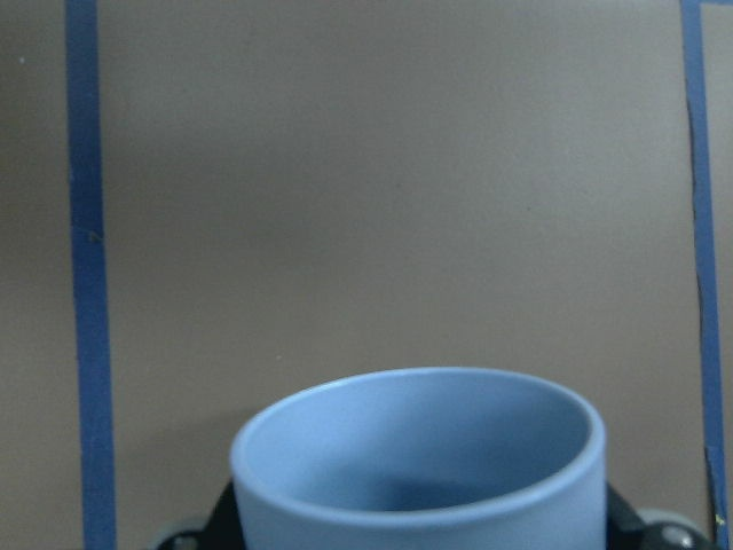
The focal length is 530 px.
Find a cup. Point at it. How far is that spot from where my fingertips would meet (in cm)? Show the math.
Where the fingertips would meet: at (408, 468), depth ≈ 16.0 cm
Cup: at (431, 457), depth ≈ 14.3 cm
Forward = object depth - fingertip depth = 14.3 - 16.0 = -1.7 cm
Right of the fingertips ≈ 0.5 cm
Down from the fingertips ≈ -0.9 cm
Distance = sqrt(forward^2 + right^2 + down^2) = sqrt((-1.7)^2 + 0.5^2 + (-0.9)^2) = 2.0 cm
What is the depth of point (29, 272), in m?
0.175
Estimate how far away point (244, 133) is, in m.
0.190
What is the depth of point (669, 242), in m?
0.225
